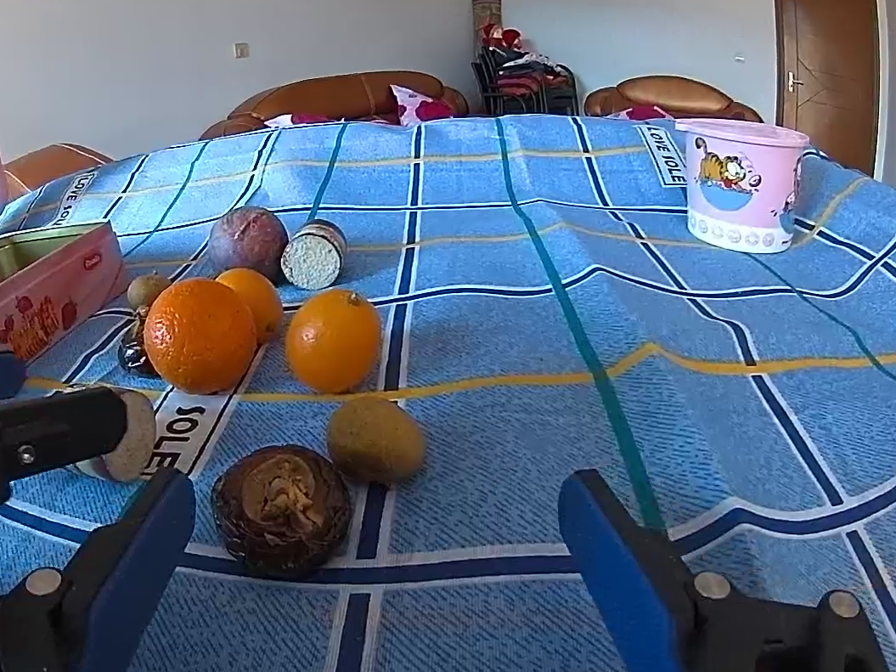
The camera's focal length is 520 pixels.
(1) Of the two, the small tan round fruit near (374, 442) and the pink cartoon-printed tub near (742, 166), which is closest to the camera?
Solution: small tan round fruit
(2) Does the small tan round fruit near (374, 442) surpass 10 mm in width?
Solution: yes
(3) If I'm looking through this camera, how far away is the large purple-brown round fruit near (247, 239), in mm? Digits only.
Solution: 275
